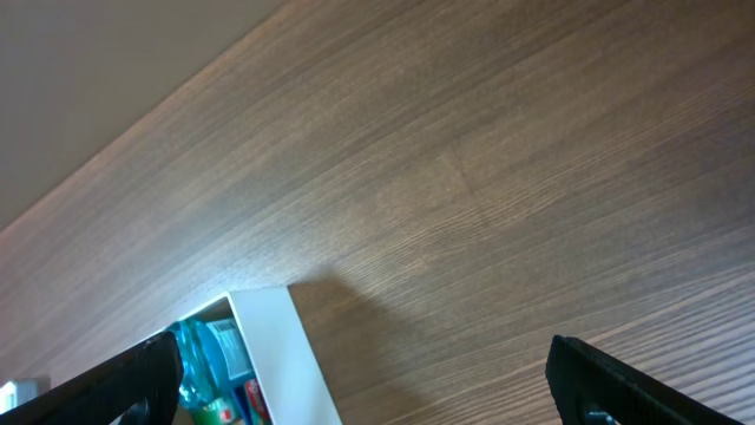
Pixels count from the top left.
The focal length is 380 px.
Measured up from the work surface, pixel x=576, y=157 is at 0.0 inches.
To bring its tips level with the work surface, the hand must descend 11.7 inches.
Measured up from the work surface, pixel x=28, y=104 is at 4.5 inches.
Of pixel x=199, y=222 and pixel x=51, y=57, pixel x=51, y=57 is higher.
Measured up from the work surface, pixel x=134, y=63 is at 2.7 inches.
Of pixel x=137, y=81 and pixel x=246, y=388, pixel x=246, y=388 is higher.
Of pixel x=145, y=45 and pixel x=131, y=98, pixel x=131, y=98 is lower.
